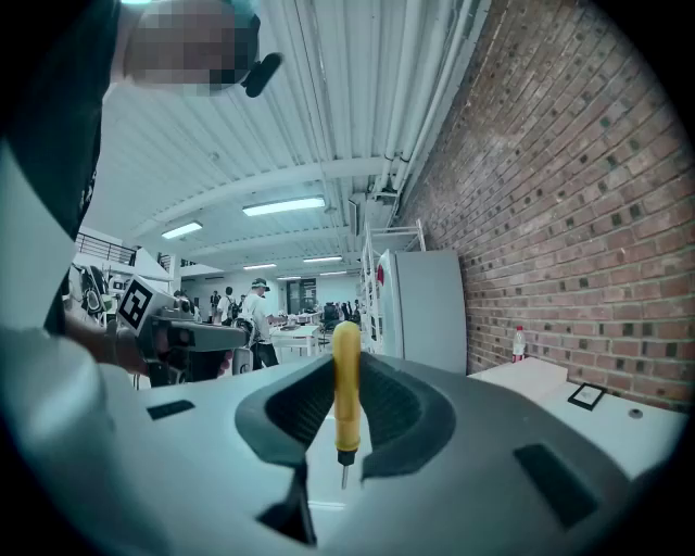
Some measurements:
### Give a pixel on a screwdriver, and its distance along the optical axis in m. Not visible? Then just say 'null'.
345,383, 0.10 metres

